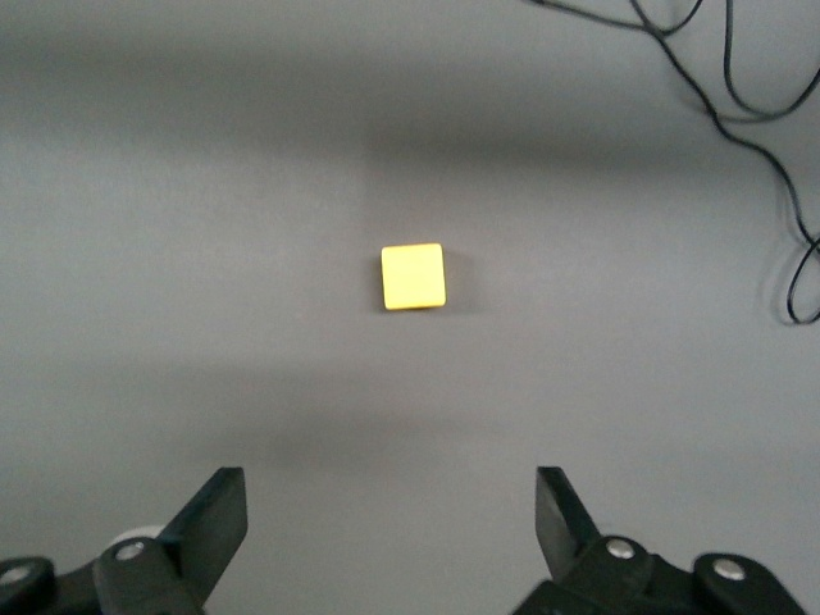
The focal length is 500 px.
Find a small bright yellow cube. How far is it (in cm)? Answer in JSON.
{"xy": [411, 268], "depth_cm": 40.4}
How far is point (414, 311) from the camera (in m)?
0.46
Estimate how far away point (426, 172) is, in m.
0.45
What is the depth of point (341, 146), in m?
0.45
